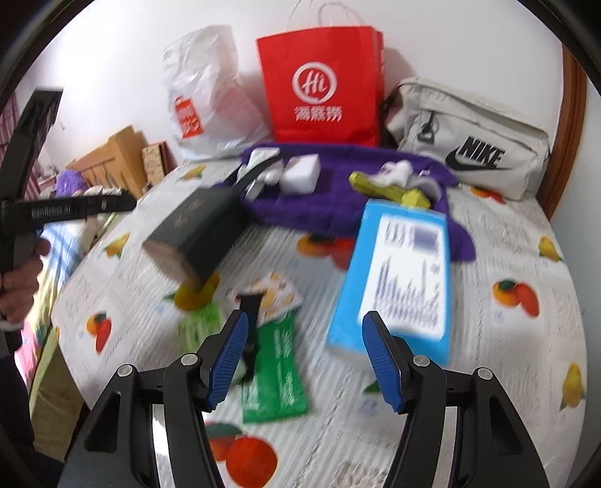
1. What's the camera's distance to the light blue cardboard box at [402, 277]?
Somewhere near 16.7 centimeters.
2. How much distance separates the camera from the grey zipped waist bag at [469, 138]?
Approximately 28.9 centimeters.
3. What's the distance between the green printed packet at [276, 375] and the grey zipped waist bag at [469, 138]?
Around 44.7 centimeters.
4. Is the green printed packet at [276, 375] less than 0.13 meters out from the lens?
No.
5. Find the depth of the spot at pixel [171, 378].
Estimated at 6.1 centimeters.
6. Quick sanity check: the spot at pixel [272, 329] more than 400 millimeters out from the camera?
No.
